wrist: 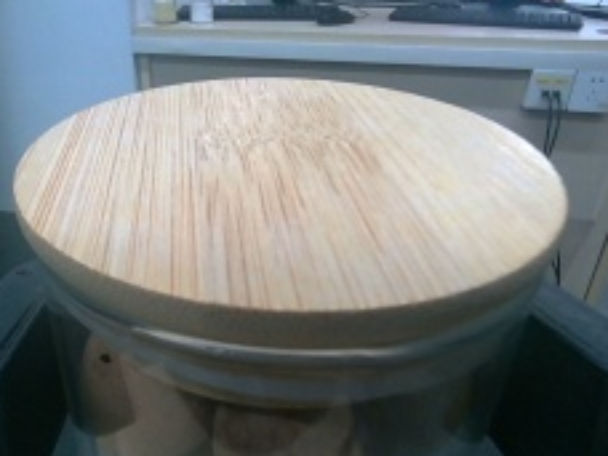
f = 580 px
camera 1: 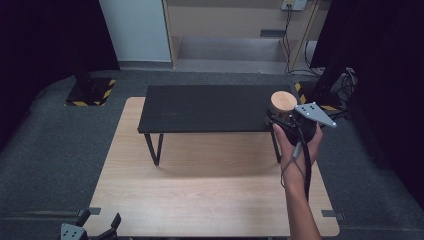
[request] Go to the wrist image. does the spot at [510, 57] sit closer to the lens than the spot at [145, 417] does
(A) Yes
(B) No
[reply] B
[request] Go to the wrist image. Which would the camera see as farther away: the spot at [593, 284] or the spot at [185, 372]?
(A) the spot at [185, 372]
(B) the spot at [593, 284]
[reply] B
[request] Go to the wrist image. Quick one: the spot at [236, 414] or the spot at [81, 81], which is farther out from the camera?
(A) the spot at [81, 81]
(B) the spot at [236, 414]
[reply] A
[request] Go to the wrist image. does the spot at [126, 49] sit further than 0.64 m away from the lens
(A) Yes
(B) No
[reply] A
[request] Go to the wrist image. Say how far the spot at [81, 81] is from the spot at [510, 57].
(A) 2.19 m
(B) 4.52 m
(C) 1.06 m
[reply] C
